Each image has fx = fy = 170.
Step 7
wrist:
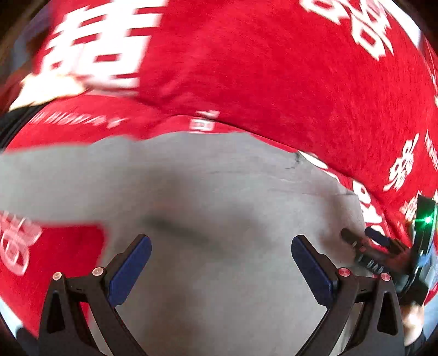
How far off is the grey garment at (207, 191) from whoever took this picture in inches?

Its depth is about 8.5 in.

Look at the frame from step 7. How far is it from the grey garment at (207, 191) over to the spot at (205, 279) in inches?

It's about 4.3 in.

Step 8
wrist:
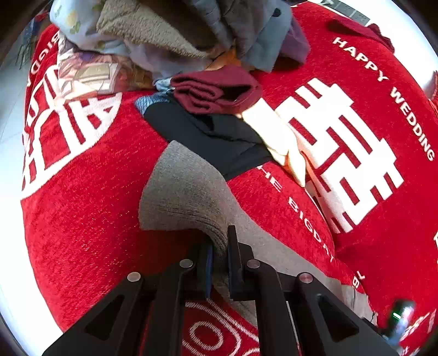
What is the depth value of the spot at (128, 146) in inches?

The camera is 7.0 in from the spot at (128, 146).

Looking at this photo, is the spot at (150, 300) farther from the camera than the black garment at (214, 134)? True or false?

false

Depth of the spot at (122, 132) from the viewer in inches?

7.3 in or so.

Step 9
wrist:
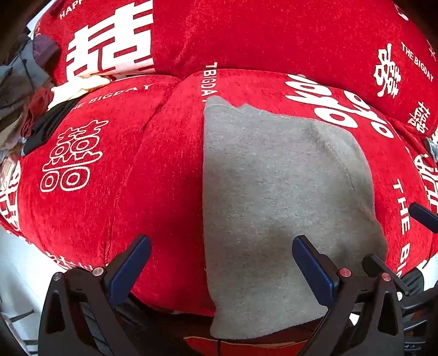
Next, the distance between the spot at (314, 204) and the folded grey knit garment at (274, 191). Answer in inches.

Best guess: 1.7 in.

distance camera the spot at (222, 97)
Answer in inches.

11.6 in from the camera.

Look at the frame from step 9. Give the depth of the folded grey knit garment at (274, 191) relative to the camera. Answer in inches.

That's 6.0 in.

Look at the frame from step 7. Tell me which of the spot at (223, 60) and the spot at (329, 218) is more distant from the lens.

The spot at (329, 218) lies farther out.

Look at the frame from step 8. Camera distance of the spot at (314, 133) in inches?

Its depth is about 13.6 in.

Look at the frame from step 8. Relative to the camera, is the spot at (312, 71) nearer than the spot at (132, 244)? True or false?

false

